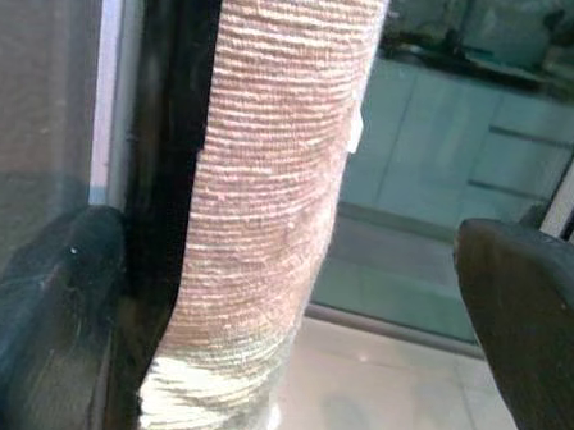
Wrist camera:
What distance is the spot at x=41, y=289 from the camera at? ~65 mm
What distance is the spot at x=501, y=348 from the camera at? ~88 mm
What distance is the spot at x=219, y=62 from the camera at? ~76 mm
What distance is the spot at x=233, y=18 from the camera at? ~73 mm
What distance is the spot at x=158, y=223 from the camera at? ~88 mm
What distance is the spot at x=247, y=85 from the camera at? ~80 mm
